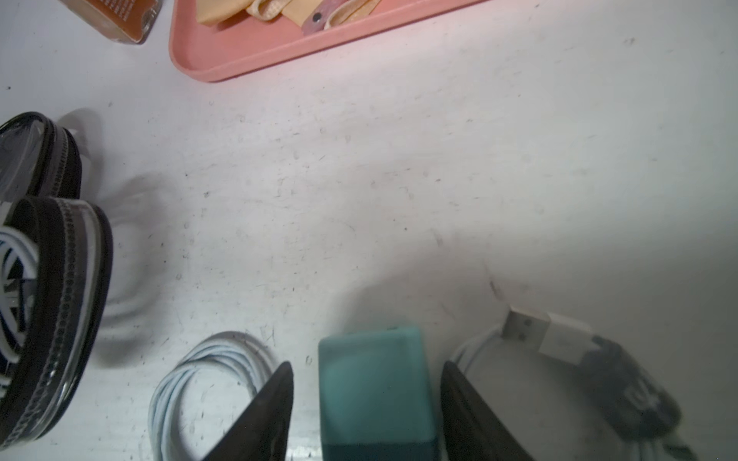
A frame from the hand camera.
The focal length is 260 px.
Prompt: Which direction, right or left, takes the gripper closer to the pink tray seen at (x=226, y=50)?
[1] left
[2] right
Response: [1] left

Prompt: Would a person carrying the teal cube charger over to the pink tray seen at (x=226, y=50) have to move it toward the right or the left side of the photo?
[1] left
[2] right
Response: [1] left

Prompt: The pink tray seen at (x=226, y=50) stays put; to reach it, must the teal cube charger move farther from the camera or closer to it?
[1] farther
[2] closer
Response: [1] farther

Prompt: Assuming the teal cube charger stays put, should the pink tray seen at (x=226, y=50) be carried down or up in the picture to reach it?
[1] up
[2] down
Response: [2] down

